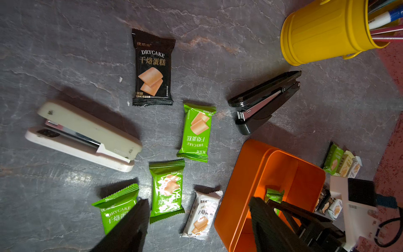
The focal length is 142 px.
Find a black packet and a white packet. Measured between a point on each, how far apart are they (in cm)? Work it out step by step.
Black packet: at (152, 70), depth ≈ 18.0 cm
White packet: at (201, 216), depth ≈ 24.2 cm
Difference across the image ≈ 21.9 cm
Depth difference = 24.2 - 18.0 = 6.2 cm
Straight-line distance = √(difference across the image² + depth difference²) = √(21.9² + 6.2²) = 22.8 cm
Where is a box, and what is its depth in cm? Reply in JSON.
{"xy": [237, 185], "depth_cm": 25.0}
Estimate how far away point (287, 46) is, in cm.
26.0
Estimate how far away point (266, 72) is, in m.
0.267
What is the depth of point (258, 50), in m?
0.253
